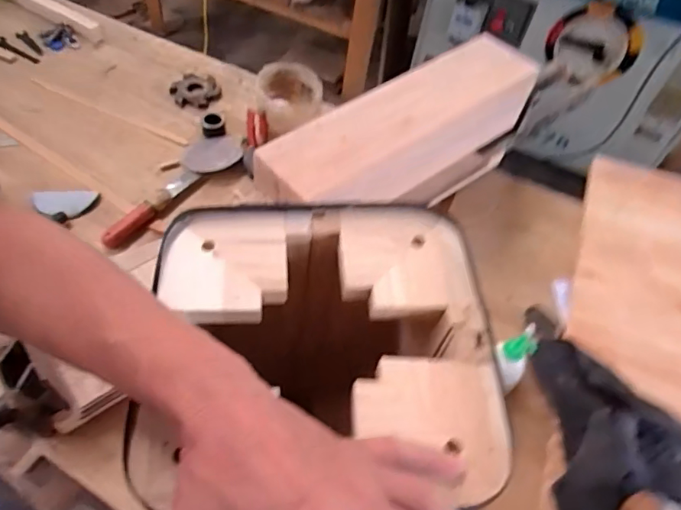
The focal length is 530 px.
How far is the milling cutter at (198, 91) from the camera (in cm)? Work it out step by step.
Opposite edges: (168, 90), (222, 91)
True size across the view ≈ 10.8 cm
Apparent size = √((222 − 168)² + (91 − 90)²) = 54 px
Depth = focal length × true size / apparent size = 530 × 10.8 / 54 = 106.0 cm
